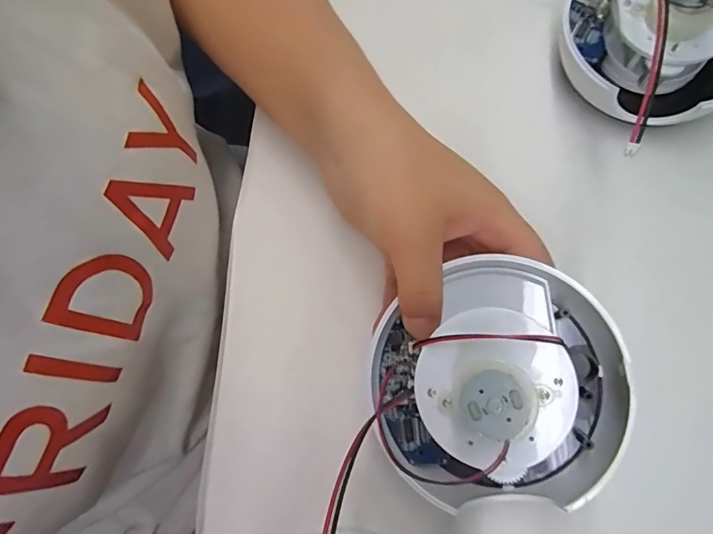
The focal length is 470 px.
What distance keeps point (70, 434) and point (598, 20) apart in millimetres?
337

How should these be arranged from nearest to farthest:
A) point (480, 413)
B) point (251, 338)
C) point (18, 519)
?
point (480, 413) → point (18, 519) → point (251, 338)

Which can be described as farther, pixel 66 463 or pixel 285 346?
pixel 285 346

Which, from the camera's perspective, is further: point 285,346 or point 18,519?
point 285,346

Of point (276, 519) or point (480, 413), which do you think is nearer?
point (480, 413)

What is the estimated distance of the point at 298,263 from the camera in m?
0.267

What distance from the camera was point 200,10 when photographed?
0.846 ft

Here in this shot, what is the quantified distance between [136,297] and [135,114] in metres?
0.081

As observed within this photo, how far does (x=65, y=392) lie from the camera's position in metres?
0.198

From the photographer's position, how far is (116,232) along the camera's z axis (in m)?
0.207

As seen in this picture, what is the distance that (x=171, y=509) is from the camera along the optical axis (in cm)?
34.4

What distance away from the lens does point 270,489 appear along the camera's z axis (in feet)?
0.787

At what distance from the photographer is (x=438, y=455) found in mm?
210

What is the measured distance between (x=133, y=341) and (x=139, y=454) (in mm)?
82

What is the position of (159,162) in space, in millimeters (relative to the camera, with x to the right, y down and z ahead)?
(-90, -48, 220)

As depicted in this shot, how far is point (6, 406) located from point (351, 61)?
0.199 m

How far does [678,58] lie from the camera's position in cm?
23.8

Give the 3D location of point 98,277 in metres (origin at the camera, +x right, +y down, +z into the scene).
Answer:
(-0.109, 0.004, 0.205)

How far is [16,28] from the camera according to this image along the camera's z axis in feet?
0.567

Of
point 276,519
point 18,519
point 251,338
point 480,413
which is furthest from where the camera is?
point 251,338

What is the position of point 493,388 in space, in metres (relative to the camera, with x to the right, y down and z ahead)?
(0.049, 0.043, 0.169)

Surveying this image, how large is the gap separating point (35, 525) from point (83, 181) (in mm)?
145

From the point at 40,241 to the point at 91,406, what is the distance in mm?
74
